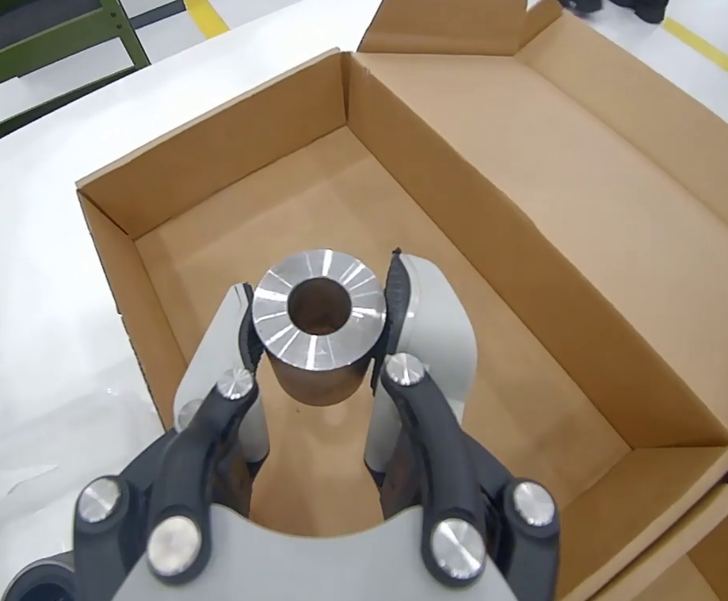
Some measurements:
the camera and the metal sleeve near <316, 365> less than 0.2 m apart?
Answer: yes
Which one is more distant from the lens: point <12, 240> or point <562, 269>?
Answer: point <12, 240>
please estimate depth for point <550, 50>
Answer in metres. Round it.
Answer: 0.35 m
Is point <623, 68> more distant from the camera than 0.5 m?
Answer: no
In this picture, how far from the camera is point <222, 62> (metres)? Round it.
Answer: 0.35 m
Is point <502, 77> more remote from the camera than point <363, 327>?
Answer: yes
